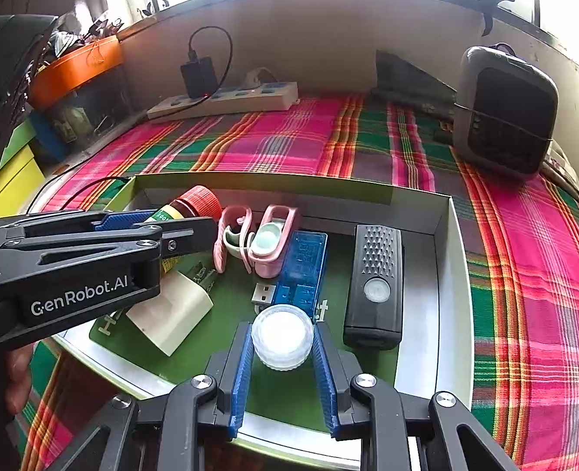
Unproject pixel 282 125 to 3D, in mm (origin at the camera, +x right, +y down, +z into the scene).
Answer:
(-7, -137, 314)

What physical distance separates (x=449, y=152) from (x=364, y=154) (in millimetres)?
110

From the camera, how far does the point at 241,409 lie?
0.072 meters

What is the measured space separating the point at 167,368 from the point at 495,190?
1.010ft

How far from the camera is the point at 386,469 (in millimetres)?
40

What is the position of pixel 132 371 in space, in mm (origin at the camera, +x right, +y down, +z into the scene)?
(-90, 75, 118)

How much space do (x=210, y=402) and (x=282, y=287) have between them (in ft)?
0.252

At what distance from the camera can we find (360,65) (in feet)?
1.191

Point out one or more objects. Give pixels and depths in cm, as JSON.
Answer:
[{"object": "adapter", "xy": [171, 315], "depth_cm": 12.2}, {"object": "USB stick", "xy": [299, 266], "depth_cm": 14.2}, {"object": "bottle", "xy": [189, 208], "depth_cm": 14.5}, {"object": "pink clip", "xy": [257, 240], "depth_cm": 14.9}, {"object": "white jar", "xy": [282, 334], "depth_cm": 11.1}]

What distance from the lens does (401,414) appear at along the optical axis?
0.191ft

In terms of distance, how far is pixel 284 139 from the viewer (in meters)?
0.278

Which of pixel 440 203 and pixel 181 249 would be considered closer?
pixel 181 249

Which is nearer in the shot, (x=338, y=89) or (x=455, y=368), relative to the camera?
(x=455, y=368)

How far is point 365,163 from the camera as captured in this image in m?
0.237

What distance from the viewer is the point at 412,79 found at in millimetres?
323

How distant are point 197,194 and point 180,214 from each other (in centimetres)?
2.0

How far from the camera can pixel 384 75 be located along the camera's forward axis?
0.355 m

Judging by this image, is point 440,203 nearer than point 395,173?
Yes
